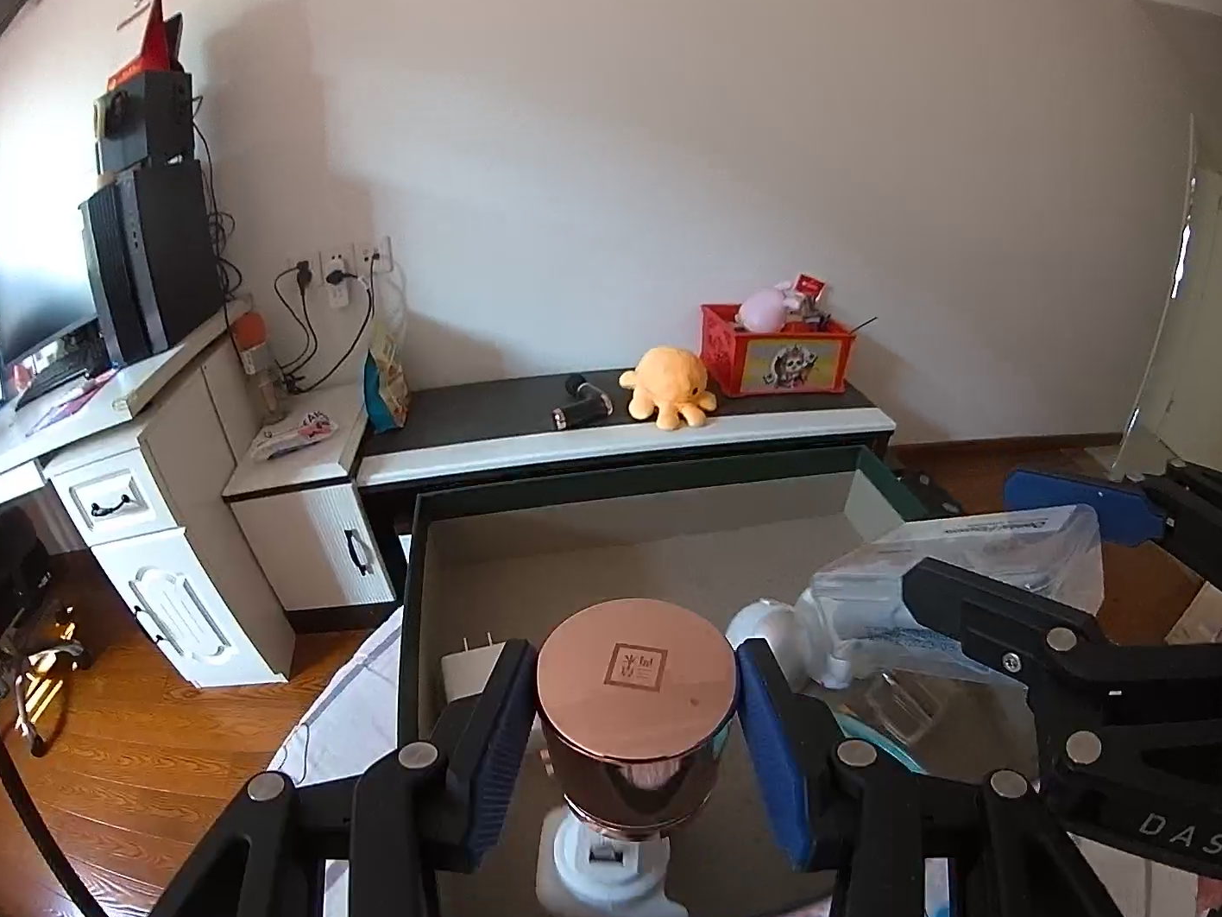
Suppose a lens blur is added that grows stronger with distance from the camera. Which of the yellow plush or the white plug adapter would be less blurred?
1: the white plug adapter 2: the yellow plush
1

If the lens is focused on the yellow plush, should I tell the photographer to turn the focus nearer or farther to sharpen the white plug adapter?
1: farther 2: nearer
2

